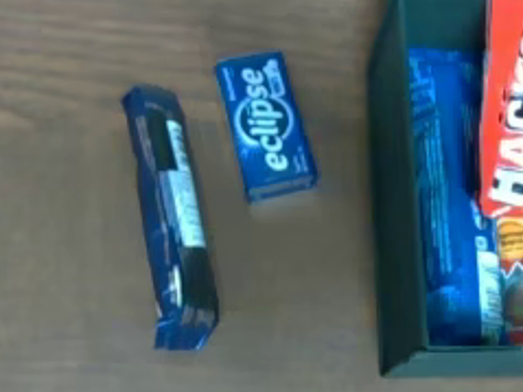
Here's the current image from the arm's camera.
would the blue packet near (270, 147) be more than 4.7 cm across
no
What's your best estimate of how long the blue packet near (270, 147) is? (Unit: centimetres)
8.0 cm
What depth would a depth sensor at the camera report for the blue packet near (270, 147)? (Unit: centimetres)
37.5 cm
